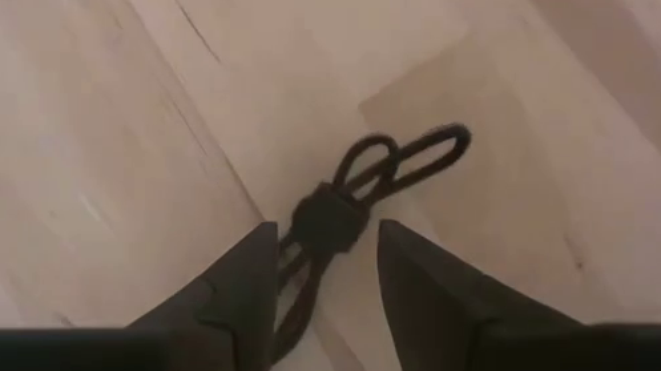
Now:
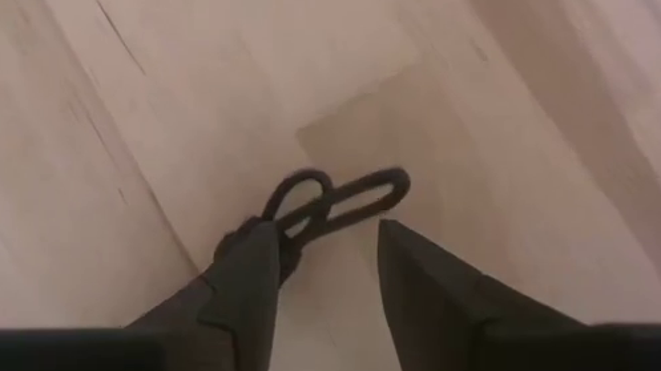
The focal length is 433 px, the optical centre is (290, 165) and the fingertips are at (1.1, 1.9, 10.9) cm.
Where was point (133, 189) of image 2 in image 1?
[216, 166]
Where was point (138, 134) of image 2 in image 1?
[218, 118]
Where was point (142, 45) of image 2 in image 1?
[218, 40]
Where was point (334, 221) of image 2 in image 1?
[400, 180]
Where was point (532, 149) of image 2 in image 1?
[581, 106]
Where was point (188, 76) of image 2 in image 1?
[257, 63]
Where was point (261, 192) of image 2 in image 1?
[329, 159]
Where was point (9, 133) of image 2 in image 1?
[106, 123]
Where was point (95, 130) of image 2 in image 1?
[180, 117]
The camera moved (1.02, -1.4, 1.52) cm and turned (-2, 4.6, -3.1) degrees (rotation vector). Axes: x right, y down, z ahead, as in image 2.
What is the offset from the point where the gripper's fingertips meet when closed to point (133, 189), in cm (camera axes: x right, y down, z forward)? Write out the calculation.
Same point in image 1: (216, 166)
Lens distortion: small
Corrected for the turn = (216, 166) rotated by (2, -4.6, 3.1) degrees = (180, 146)
Shift in x = 180 − 133 = 47 px
Pixels from centre = 180 − 290 = -110 px
Depth = (focal length × move right − pixels from centre × move ahead) / shift = (433 × 1.02 − (-110) × 1.52) / 47 = (441.66 − (-167.2)) / 47 = 608.86 / 47 = 13.0 cm
Right of the camera = (x − centre x) × depth / focal length = (133 − 290) × 13.0 / 433 = -4.7 cm
Down from the camera = (y − centre y) × depth / focal length = (189 − 165) × 13.0 / 433 = 0.7 cm
From the fingertips = (right, down, depth) − fingertips = (-4.7, 0.7, 13.0) − (1.1, 1.9, 10.9) = (-5.8, -1.2, 2.1) cm
Between the fingers? no
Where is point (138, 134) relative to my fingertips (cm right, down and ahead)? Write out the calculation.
Same point in image 1: (218, 118)
Lens distortion: small
Corrected for the turn = (218, 118) rotated by (2, -4.6, 3.1) degrees = (184, 97)
Shift in x = 184 − 138 = 46 px
Pixels from centre = 184 − 290 = -106 px
Depth = (focal length × move right − pixels from centre × move ahead) / shift = (433 × 1.02 − (-106) × 1.52) / 46 = (441.66 − (-161.12)) / 46 = 602.78 / 46 = 13.1 cm
Right of the camera = (x − centre x) × depth / focal length = (138 − 290) × 13.1 / 433 = -4.6 cm
Down from the camera = (y − centre y) × depth / focal length = (134 − 165) × 13.1 / 433 = -0.9 cm
From the fingertips = (right, down, depth) − fingertips = (-4.6, -0.9, 13.1) − (1.1, 1.9, 10.9) = (-5.7, -2.8, 2.2) cm
Between the fingers? no
